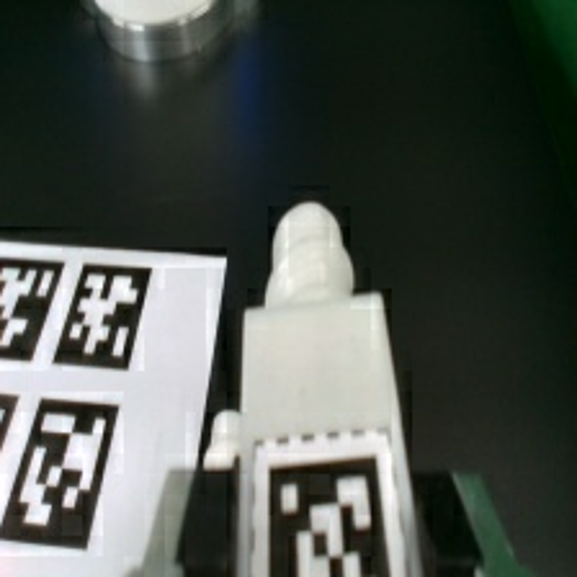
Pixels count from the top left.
Input: How far is the spot at x=179, y=423 from me, looking through this camera?
Output: 23.2 centimeters or so.
Input: Which of the spot at x=160, y=37 or the spot at x=39, y=325 is the shorter distance from the camera?
Output: The spot at x=39, y=325 is nearer the lens.
Input: How far apart are the spot at x=501, y=423 and the spot at x=179, y=423 in real space, point to point?
Output: ~18.2 centimeters
Input: From this vantage point, how far off is the spot at x=191, y=284?
Output: Roughly 27.3 centimeters from the viewpoint.
Input: What's the distance from my viewpoint to the spot at x=539, y=506?
Output: It's about 21.2 centimeters away.
Input: Would you say the spot at x=3, y=426 lies more than 10 centimeters from where the camera is? True or false?
Output: True
Input: From this vantage point, how far off is the spot at x=501, y=423?
Output: I'd say 23.0 centimeters.
